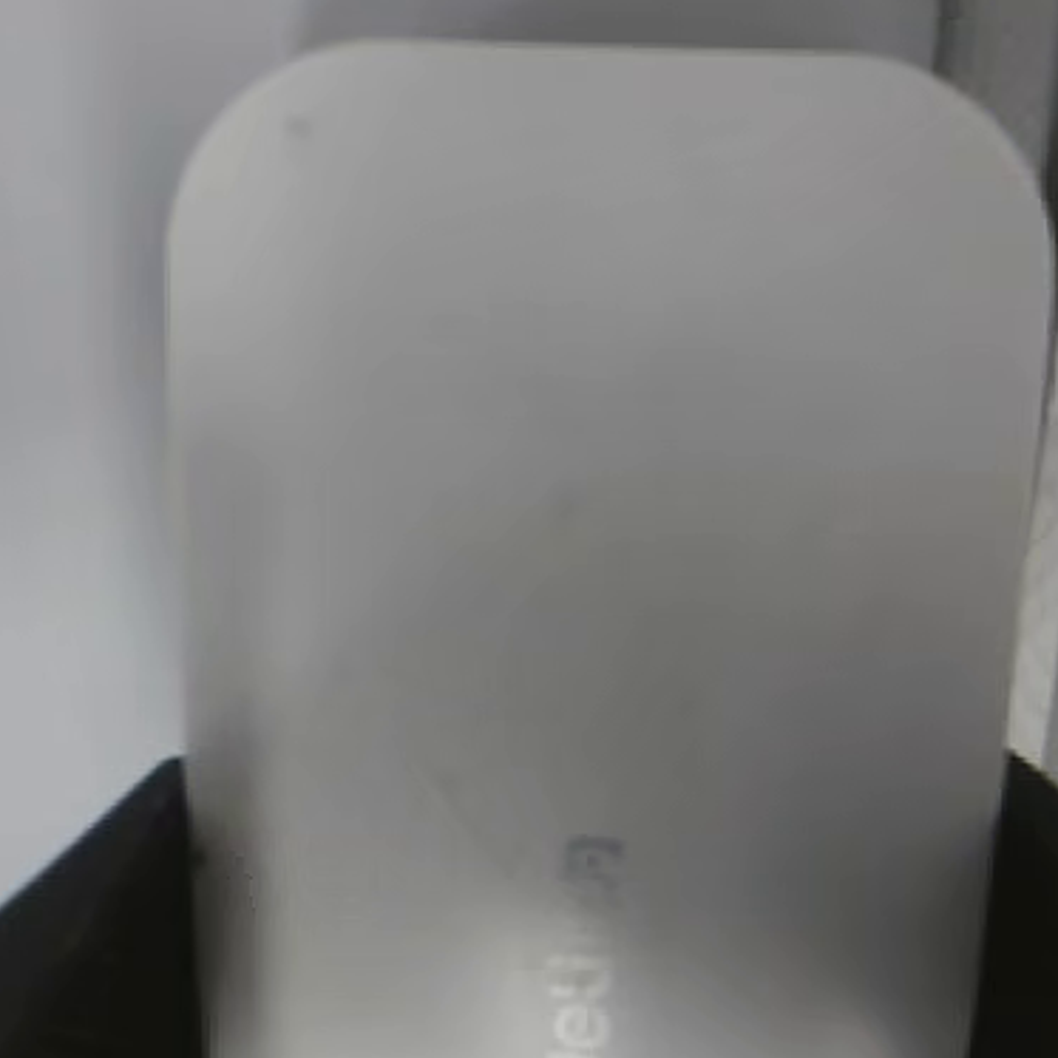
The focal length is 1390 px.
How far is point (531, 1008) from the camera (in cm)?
10.5
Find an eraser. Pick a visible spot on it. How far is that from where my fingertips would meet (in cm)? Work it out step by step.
Where the fingertips would meet: pixel (580, 847), depth ≈ 12.1 cm
Eraser: pixel (591, 492), depth ≈ 9.7 cm
Forward = object depth - fingertip depth = 9.7 - 12.1 = -2.4 cm
Right of the fingertips ≈ 0.1 cm
Down from the fingertips ≈ -3.0 cm
Total distance = √(forward² + right² + down²) = √((-2.4)² + 0.1² + (-3.0)²) = 3.8 cm
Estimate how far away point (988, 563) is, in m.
0.098
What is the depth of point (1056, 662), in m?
0.147
